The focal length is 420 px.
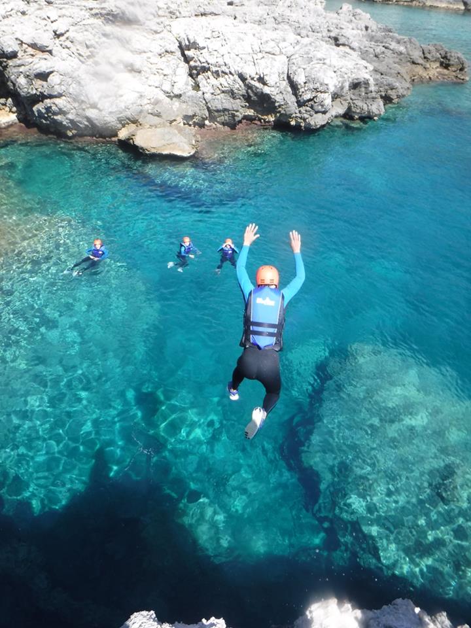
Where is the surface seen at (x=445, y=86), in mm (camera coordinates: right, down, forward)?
(16556, -17947, 33031)

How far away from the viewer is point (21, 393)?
10867 millimetres

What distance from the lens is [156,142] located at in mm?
21188

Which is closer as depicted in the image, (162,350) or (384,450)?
(384,450)

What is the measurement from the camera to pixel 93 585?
25.5ft

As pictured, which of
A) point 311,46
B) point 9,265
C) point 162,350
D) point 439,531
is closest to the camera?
point 439,531

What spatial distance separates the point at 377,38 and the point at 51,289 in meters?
34.9

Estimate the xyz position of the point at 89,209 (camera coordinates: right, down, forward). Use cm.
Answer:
(-623, -447, 1788)

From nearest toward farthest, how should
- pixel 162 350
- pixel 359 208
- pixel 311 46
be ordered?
pixel 162 350 < pixel 359 208 < pixel 311 46

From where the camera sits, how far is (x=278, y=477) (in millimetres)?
9555

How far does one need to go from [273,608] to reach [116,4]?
2640cm

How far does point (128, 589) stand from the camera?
25.4ft

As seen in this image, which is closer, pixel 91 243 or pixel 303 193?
pixel 91 243

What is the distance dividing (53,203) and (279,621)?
17.0m

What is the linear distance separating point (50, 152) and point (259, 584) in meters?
21.4

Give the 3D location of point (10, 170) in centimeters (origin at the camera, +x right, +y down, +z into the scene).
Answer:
(-1055, -674, 1970)

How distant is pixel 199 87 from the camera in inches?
936

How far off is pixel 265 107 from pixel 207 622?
24.4m

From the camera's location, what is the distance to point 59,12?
70.0 ft

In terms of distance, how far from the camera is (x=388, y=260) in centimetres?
1602

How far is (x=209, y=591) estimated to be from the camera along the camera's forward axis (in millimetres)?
7777

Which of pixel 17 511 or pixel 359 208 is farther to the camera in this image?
pixel 359 208

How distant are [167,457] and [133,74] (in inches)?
836
